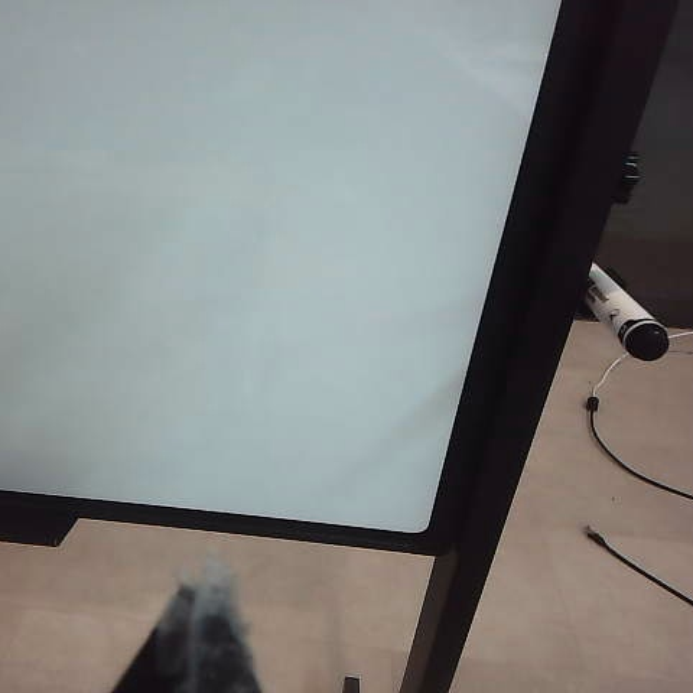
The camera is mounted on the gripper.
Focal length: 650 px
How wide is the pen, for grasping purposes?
15 millimeters
